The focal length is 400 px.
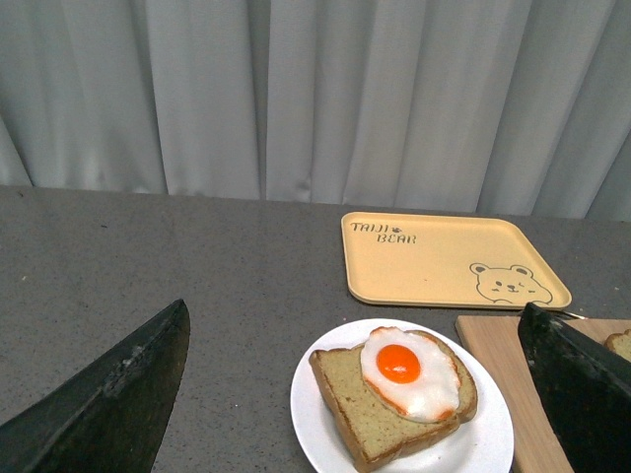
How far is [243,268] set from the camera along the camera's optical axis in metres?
0.564

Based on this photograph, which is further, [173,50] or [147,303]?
[173,50]

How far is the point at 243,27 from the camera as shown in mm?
579

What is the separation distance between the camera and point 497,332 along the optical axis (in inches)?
18.47

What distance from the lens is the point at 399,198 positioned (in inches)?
29.09

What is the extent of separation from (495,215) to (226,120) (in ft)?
1.725

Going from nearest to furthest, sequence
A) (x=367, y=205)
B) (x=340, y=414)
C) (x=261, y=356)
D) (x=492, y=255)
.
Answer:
1. (x=340, y=414)
2. (x=261, y=356)
3. (x=492, y=255)
4. (x=367, y=205)

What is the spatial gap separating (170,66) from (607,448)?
0.681 m

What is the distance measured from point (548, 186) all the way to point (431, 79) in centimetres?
32.5

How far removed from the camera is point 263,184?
29.13 inches

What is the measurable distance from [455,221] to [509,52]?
27.8 centimetres

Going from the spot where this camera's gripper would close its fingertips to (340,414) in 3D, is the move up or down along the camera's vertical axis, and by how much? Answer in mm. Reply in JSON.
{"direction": "down", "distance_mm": 119}

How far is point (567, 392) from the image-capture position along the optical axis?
81 mm

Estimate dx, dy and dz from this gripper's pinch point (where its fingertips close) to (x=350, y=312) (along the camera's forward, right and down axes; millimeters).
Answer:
(398, 36, 68)

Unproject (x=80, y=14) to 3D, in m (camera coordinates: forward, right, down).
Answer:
(0.561, -0.337, -0.328)

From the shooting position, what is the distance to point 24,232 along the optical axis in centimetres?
61.1

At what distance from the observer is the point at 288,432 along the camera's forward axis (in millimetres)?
360

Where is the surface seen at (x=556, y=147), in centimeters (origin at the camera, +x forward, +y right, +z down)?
(69.6, 43.1, -17.0)

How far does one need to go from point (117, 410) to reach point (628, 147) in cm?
87.9

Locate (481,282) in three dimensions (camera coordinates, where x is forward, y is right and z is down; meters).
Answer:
(0.569, 0.242, 0.058)

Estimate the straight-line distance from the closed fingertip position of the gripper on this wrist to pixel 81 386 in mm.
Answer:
60

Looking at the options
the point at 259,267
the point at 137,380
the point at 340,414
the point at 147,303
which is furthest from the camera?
the point at 259,267

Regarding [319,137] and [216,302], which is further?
[319,137]

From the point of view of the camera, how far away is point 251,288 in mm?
527

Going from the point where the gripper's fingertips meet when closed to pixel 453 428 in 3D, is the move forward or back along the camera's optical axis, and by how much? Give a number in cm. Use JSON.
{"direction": "forward", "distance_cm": 21.8}

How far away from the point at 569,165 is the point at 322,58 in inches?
19.26

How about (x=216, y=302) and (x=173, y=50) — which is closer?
(x=216, y=302)
